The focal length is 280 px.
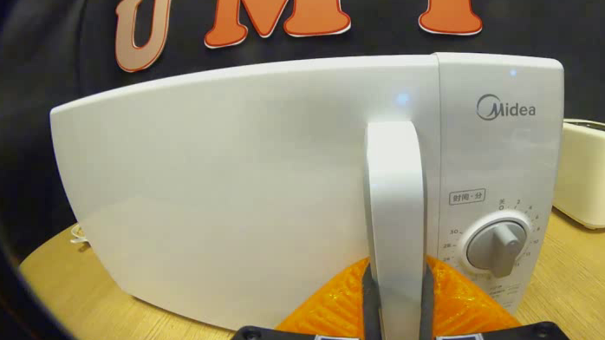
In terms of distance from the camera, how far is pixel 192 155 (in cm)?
14.1

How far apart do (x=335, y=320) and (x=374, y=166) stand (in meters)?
0.07

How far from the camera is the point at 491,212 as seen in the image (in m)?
0.11

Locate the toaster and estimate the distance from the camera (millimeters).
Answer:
(603, 170), 189 millimeters

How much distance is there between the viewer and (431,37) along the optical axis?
486mm

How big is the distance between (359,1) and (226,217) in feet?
1.90

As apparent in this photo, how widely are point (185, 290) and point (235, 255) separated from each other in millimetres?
84

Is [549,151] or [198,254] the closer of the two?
[549,151]

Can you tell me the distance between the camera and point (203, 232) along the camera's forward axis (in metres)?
0.16

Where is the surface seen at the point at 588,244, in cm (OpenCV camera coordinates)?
(34.0, 13.0, 19.8)

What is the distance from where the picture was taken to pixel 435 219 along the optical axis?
0.12 m

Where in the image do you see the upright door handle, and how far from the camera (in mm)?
[394,187], 94 mm

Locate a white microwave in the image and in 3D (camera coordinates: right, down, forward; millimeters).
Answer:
(227, 197), at (-41, 17, 145)

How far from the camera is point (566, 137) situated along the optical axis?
0.26m

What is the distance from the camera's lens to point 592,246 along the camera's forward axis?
190 mm

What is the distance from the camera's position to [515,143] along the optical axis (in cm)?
10.0

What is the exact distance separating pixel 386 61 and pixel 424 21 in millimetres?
532

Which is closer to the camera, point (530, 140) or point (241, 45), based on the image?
point (530, 140)

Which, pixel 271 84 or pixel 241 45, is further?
pixel 241 45

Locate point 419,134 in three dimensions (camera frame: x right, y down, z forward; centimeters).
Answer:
(5.0, -1.7, 11.0)
